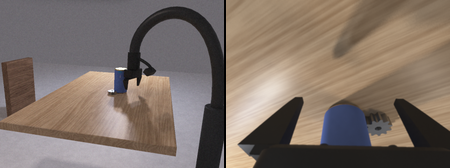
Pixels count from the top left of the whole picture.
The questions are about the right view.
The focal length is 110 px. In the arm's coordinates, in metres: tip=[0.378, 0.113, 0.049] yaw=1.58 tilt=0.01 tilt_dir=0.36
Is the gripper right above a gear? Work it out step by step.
Gear: pixel (378, 122)
Where the gripper would land: (346, 79)
Gap right in the image ~ 0.050 m
Gap up in the image ~ -0.065 m
Image right, in the arm's axes = (cos(yaw), sin(yaw)) = (cos(1.58), sin(1.58)) = (-0.009, 1.000)
Image up, in the arm's axes = (-sin(yaw), cos(yaw)) = (-1.000, -0.009)
Move = gap right * image right + gap up * image up = 0.050 * (-0.009, 1.000) + (-0.065) * (-1.000, -0.009) = (0.065, 0.051) m
New position = tip + move = (0.378, 0.113) + (0.065, 0.051) = (0.443, 0.164) m
Length of the move = sqrt(0.065**2 + 0.051**2) = 0.083 m
Lined up (within 0.02 m)? 0.083 >= 0.02, so no
